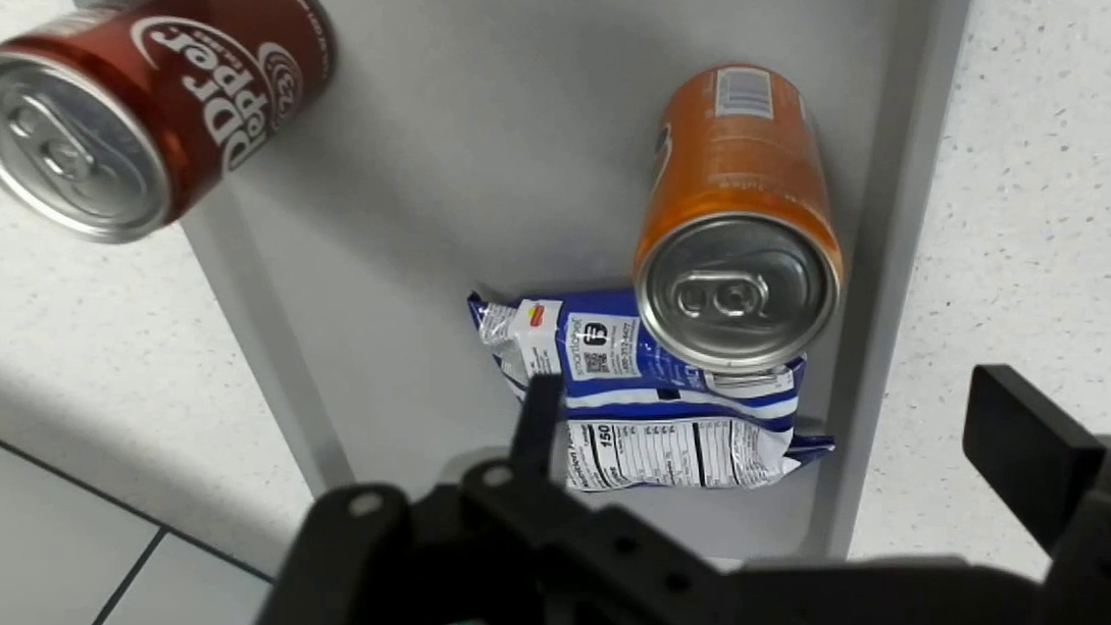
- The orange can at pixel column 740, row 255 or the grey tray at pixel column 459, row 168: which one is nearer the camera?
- That's the orange can.
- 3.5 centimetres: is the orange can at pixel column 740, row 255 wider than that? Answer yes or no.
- yes
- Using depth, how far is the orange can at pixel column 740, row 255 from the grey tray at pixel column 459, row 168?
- ~15.5 centimetres
